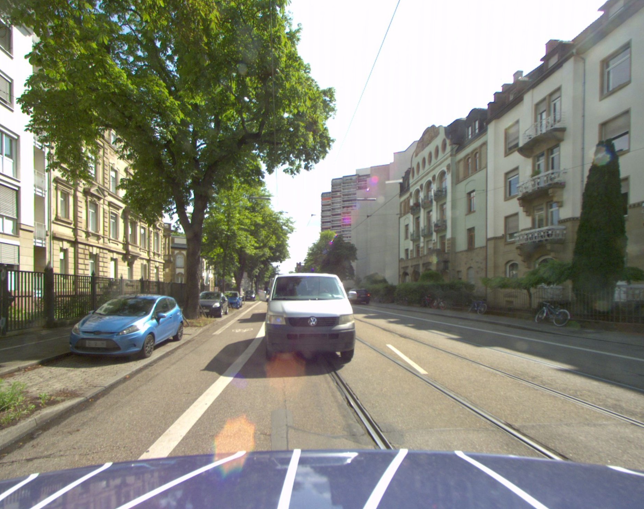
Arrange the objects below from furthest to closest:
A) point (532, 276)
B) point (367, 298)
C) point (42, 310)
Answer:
point (367, 298), point (532, 276), point (42, 310)

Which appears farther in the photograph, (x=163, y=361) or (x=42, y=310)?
(x=42, y=310)

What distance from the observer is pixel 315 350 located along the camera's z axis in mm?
5748

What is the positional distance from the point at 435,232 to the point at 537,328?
24.2m

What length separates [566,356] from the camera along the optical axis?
8193mm

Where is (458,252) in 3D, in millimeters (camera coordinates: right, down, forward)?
(13543, 45, 33132)

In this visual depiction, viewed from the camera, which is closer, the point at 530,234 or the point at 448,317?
the point at 448,317

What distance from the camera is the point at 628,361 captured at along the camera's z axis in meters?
7.93

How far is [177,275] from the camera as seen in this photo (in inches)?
1847

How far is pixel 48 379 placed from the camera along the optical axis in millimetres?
5382

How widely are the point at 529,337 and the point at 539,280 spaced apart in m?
5.70

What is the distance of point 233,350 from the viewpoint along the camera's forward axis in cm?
831

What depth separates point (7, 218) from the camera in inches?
604

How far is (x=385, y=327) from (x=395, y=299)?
75.0 feet

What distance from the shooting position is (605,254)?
43.3 ft

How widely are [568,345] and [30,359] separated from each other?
1463 centimetres

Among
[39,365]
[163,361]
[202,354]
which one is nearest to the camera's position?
[39,365]

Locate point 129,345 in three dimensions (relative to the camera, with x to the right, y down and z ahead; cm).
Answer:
(-422, 199, 635)

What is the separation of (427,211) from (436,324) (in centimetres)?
2628

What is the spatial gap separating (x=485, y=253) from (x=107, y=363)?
29.6 m

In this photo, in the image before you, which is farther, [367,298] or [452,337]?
[367,298]

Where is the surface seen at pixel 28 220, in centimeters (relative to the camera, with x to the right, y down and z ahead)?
(-1629, -184, 1653)

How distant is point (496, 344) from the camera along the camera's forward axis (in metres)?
9.92
